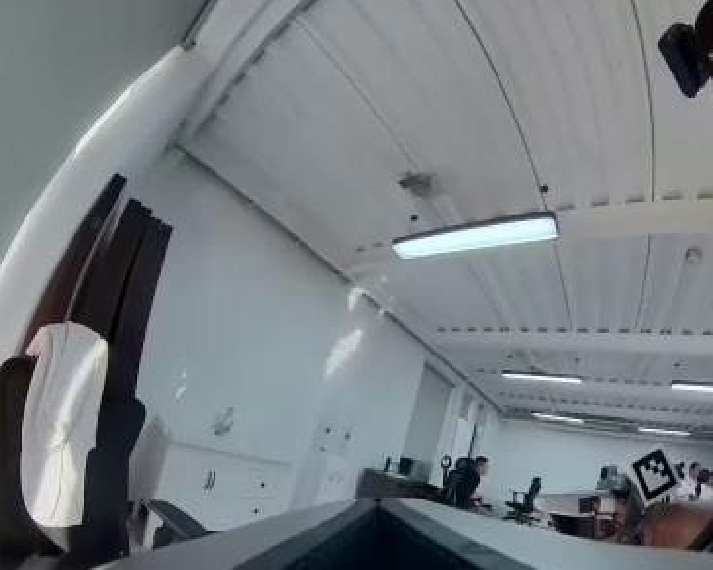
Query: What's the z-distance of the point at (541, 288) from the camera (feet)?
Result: approximately 8.9ft
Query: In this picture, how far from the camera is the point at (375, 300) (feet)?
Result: approximately 12.7ft
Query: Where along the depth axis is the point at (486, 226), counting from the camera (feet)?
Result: approximately 6.0ft
